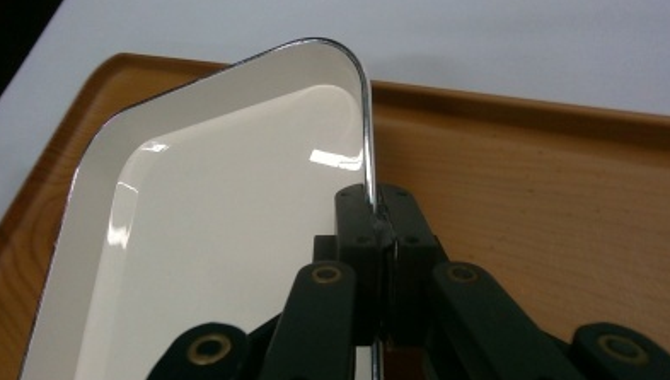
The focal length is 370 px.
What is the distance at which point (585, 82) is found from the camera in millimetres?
122

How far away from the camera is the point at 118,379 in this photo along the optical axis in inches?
6.27

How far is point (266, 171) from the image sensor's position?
0.531 feet

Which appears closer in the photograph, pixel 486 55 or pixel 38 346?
pixel 486 55

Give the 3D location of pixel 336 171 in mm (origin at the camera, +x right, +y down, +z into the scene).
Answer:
(1, -7, 137)

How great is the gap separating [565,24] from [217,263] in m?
0.161

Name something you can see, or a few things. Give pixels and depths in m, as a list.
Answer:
- dish [217,220]: 0.165 m
- tray [542,184]: 0.114 m

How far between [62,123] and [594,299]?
0.330 metres

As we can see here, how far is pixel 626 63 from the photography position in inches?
4.63

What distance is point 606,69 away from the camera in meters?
0.120

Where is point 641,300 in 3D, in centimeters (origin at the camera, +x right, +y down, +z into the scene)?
(7.9, 2.9, 9.4)

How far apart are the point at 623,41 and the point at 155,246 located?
202 millimetres

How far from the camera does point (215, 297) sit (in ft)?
0.477

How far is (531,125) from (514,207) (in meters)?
0.027

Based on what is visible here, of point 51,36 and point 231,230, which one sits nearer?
point 231,230

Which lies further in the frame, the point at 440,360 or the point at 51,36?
the point at 51,36

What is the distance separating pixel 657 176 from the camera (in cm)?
10.1

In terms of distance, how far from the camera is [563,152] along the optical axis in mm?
114
